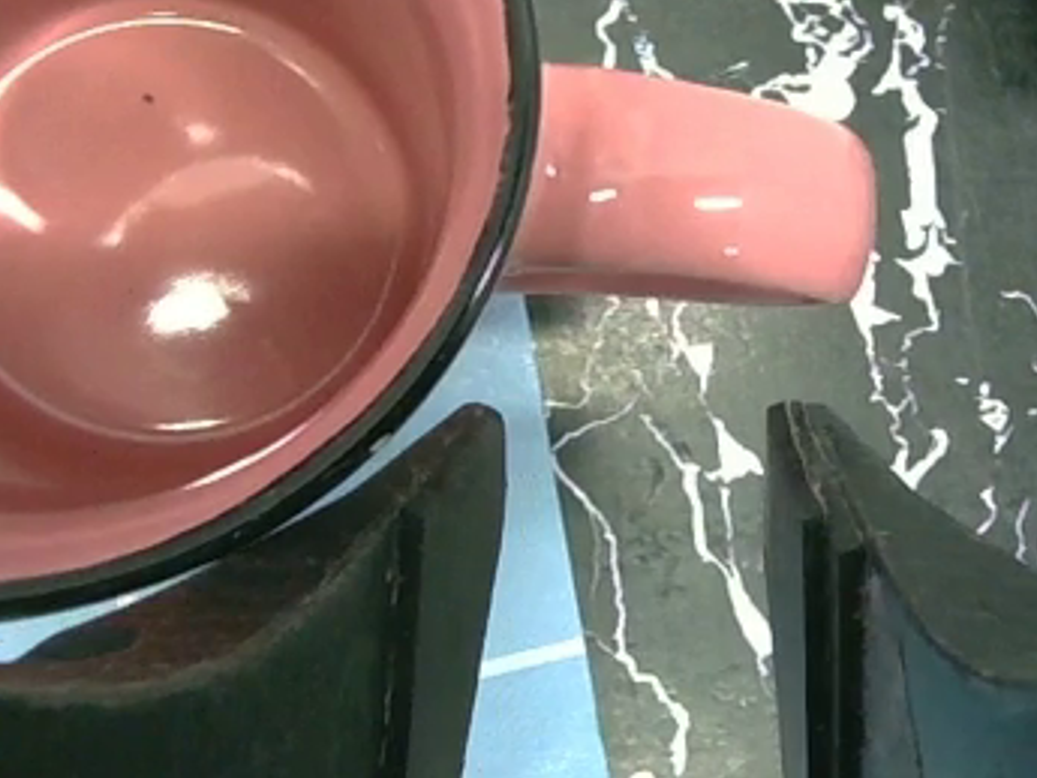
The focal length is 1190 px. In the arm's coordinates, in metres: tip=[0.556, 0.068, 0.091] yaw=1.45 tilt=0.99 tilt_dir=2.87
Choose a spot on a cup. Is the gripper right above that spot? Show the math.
Cup: pixel (157, 130)
Where the gripper would land: (554, 418)
Gap right in the image ≈ -0.061 m
Gap up in the image ≈ 0.040 m
Image right, in the arm's axes = (cos(yaw), sin(yaw)) = (cos(1.45), sin(1.45)) = (0.121, 0.993)
Image up, in the arm's axes = (-sin(yaw), cos(yaw)) = (-0.993, 0.121)
Move = gap right × image right + gap up × image up = -0.061 × (0.121, 0.993) + 0.040 × (-0.993, 0.121) = (-0.047, -0.056) m
Target = tip + move = (0.556, 0.068) + (-0.047, -0.056) = (0.509, 0.012) m
Length of the move = √((-0.047)² + (-0.056)²) = 0.073 m
Lined up (within 0.02 m)? 0.073 ≥ 0.02, so no
